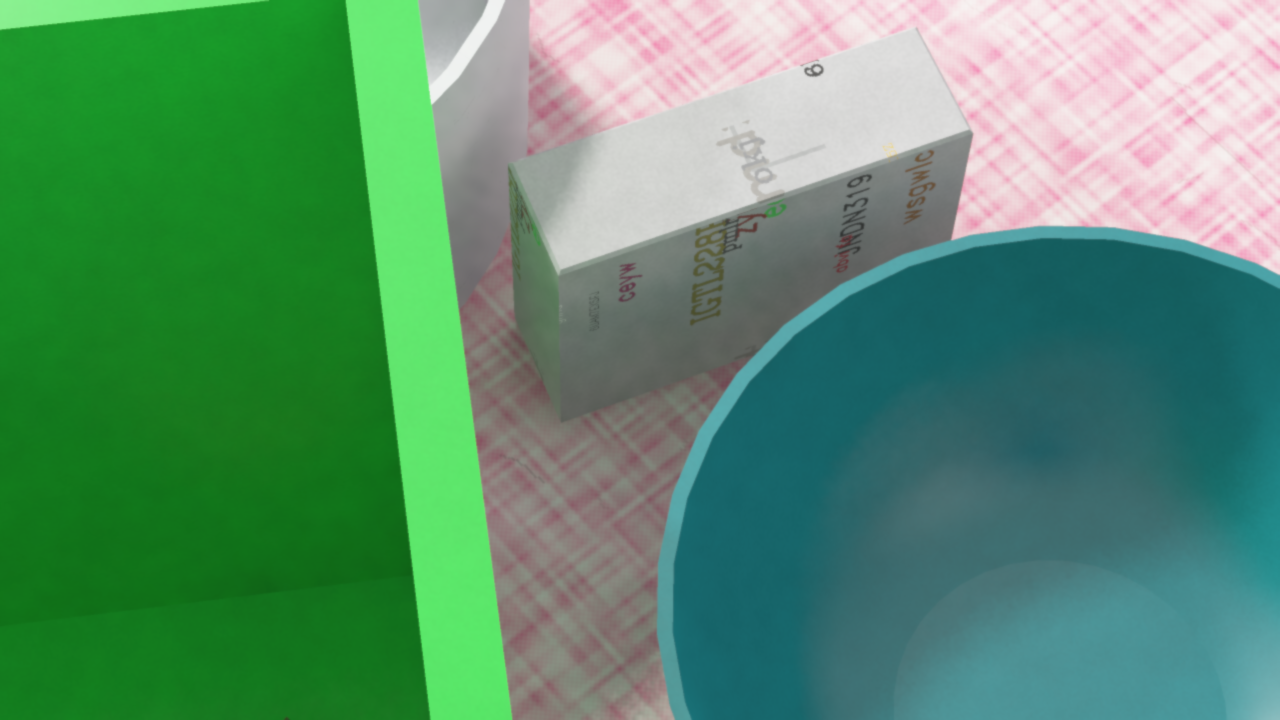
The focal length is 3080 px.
Depth estimate for the box at 728,217, please. (in m) Just the number.
Answer:
0.625
Depth estimate for the spot at pixel 88,379, please. (in m) Just the number.
Answer:
0.560
Depth estimate for the spot at pixel 166,677, please. (in m) Just the number.
Answer:
0.645
Depth estimate for the spot at pixel 1005,286, please. (in m) Just the number.
Answer:
0.641
Depth estimate for the spot at pixel 665,567, please. (in m) Just the number.
Answer:
0.596
Depth estimate for the spot at pixel 1261,440, please. (in m) Just the number.
Answer:
0.648
